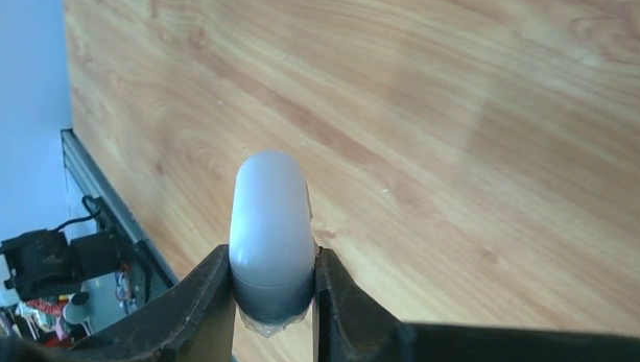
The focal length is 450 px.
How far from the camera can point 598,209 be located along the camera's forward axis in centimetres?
17.1

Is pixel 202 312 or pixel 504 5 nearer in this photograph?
pixel 202 312

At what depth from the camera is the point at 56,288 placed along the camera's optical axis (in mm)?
552

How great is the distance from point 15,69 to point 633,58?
0.831 m

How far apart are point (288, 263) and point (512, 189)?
11.9 cm

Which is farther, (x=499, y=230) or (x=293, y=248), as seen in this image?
(x=499, y=230)

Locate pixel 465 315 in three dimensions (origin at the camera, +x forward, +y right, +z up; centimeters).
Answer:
(22.2, 7.1, -6.6)

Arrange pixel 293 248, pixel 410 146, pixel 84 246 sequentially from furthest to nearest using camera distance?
1. pixel 84 246
2. pixel 410 146
3. pixel 293 248

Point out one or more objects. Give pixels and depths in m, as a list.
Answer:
- white case [271, 217]: 0.121 m

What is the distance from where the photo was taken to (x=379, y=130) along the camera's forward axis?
0.241m

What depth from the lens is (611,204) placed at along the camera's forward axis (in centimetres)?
16.7

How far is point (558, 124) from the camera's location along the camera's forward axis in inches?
6.93

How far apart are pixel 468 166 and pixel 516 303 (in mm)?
64

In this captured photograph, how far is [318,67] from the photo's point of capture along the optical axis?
26.7cm

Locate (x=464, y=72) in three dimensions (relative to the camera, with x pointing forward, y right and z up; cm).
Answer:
(20.0, 6.2, 4.7)

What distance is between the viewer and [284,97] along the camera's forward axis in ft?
0.970

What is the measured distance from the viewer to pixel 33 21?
69.3cm

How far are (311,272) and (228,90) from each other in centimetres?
25.4
